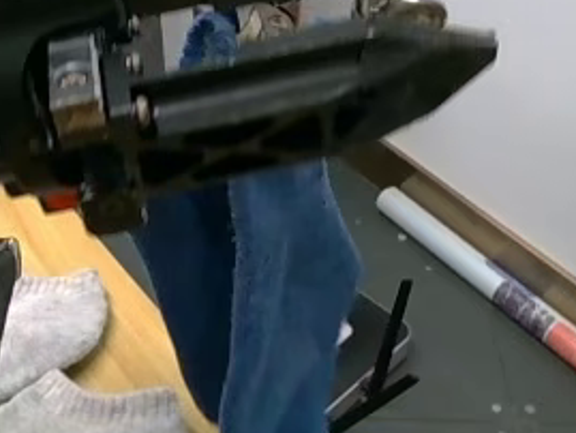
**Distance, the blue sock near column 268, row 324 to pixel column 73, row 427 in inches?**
The distance is about 5.0 inches.

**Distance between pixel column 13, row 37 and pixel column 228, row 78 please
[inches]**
It comes to 1.6 inches.

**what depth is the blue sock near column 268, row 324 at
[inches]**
About 9.8 inches from the camera.

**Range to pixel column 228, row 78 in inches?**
Pixel column 228, row 78 sits about 6.1 inches away.

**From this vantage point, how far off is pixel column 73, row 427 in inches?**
That's 13.1 inches.

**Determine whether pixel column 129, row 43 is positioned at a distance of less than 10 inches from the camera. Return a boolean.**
true

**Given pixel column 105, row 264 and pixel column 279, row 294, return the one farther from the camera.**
Pixel column 105, row 264, I'd say.

